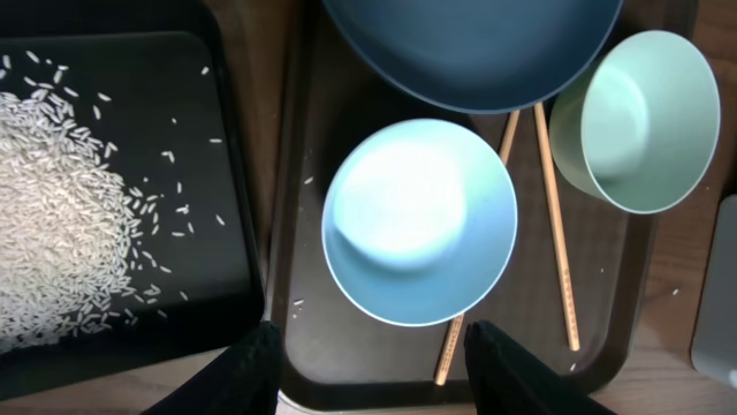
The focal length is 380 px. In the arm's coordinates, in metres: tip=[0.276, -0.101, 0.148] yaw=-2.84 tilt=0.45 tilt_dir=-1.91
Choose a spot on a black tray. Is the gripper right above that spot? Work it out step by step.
Black tray: at (136, 46)
Where the gripper would land: (304, 236)
Offset right in the image ~ -0.091 m
Offset up in the image ~ 0.111 m
Image right, in the arm's axes = (cos(yaw), sin(yaw)) = (cos(-2.84), sin(-2.84)) = (-0.955, -0.297)
Image up, in the arm's axes = (-sin(yaw), cos(yaw)) = (0.297, -0.955)
Move = offset right * image right + offset up * image up = -0.091 * (-0.955, -0.297) + 0.111 * (0.297, -0.955) = (0.120, -0.079) m
Target = tip + move = (0.276, -0.101) + (0.120, -0.079) = (0.396, -0.180) m
Distance to move = sqrt(0.120**2 + (-0.079)**2) = 0.144 m
Lined up (within 0.02 m)? 0.144 >= 0.02, so no
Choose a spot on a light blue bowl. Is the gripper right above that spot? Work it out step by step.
Light blue bowl: at (420, 208)
Where the gripper would land: (304, 236)
Offset right in the image ~ 0.080 m
Offset up in the image ~ 0.018 m
Image right, in the arm's axes = (cos(yaw), sin(yaw)) = (cos(-2.84), sin(-2.84)) = (-0.955, -0.297)
Image up, in the arm's axes = (-sin(yaw), cos(yaw)) = (0.297, -0.955)
Move = offset right * image right + offset up * image up = 0.080 * (-0.955, -0.297) + 0.018 * (0.297, -0.955) = (-0.071, -0.041) m
Target = tip + move = (0.276, -0.101) + (-0.071, -0.041) = (0.205, -0.142) m
Distance to move = sqrt((-0.071)**2 + (-0.041)**2) = 0.082 m
Lined up (within 0.02 m)? 0.082 >= 0.02, so no
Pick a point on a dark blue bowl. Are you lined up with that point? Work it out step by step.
Dark blue bowl: at (481, 55)
Where the gripper would land: (304, 236)
Offset right in the image ~ 0.121 m
Offset up in the image ~ 0.122 m
Image right, in the arm's axes = (cos(yaw), sin(yaw)) = (cos(-2.84), sin(-2.84)) = (-0.955, -0.297)
Image up, in the arm's axes = (-sin(yaw), cos(yaw)) = (0.297, -0.955)
Move = offset right * image right + offset up * image up = 0.121 * (-0.955, -0.297) + 0.122 * (0.297, -0.955) = (-0.079, -0.152) m
Target = tip + move = (0.276, -0.101) + (-0.079, -0.152) = (0.197, -0.253) m
Distance to move = sqrt((-0.079)**2 + (-0.152)**2) = 0.171 m
Lined up (within 0.02 m)? 0.171 >= 0.02, so no
